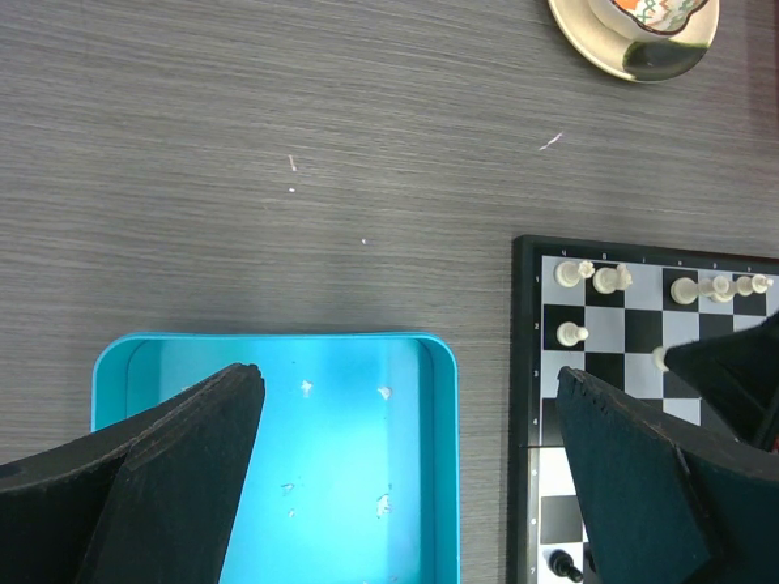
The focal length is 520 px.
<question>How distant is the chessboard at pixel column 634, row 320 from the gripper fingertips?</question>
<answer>0.263 m</answer>
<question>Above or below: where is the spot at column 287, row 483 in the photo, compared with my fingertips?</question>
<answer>below</answer>
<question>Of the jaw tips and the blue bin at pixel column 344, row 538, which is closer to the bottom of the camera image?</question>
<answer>the blue bin at pixel column 344, row 538</answer>
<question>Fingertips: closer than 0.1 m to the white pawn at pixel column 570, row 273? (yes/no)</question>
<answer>no</answer>
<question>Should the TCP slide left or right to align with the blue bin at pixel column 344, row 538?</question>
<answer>left</answer>
